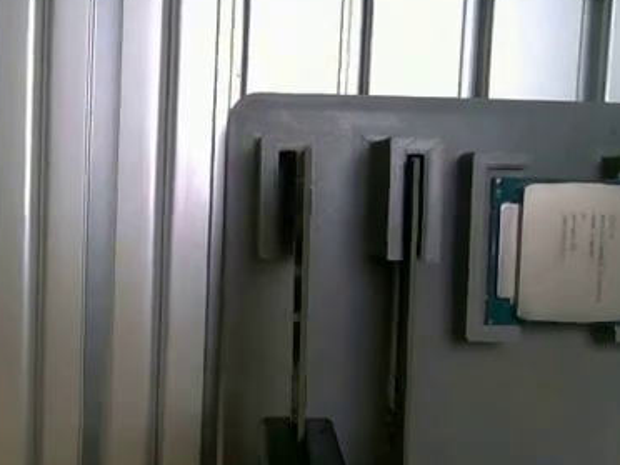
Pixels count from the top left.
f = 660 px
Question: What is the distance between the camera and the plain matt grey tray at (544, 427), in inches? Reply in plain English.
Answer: The depth is 8.6 inches.

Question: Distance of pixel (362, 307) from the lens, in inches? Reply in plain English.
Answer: Its depth is about 8.2 inches.

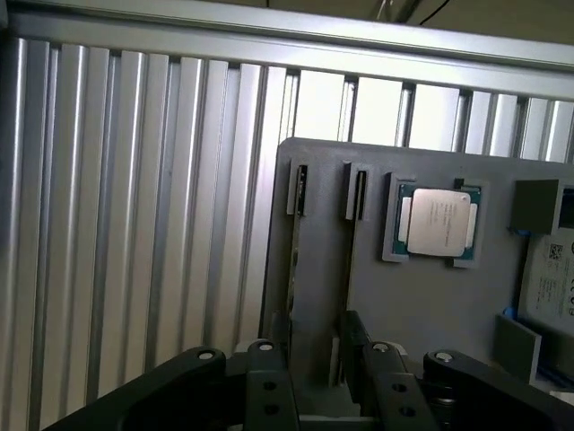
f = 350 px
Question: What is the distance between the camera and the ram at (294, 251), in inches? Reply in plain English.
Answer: The depth is 9.2 inches.

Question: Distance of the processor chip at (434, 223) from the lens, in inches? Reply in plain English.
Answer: Its depth is about 8.8 inches.

